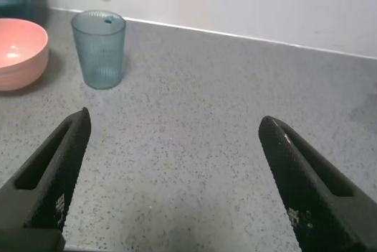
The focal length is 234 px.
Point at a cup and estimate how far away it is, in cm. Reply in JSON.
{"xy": [98, 49], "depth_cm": 35.5}
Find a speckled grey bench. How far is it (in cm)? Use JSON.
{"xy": [215, 143], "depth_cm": 36.9}
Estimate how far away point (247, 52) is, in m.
0.573
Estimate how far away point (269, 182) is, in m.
0.334
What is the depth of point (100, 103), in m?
0.398
